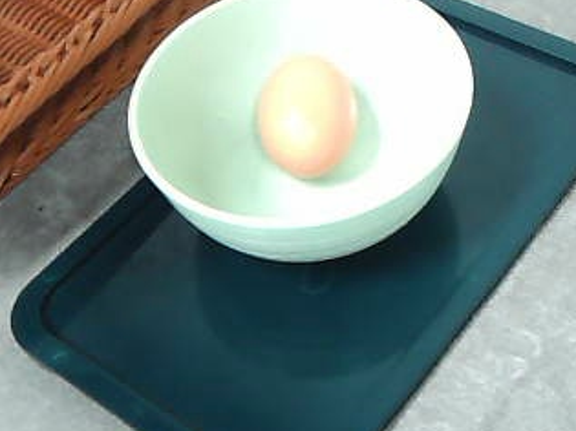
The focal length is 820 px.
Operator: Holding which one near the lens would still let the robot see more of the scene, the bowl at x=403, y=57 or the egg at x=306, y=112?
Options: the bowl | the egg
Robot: the egg
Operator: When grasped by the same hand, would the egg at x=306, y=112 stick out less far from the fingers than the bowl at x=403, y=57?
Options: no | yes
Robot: yes
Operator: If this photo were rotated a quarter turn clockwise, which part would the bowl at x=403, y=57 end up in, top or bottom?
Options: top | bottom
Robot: bottom
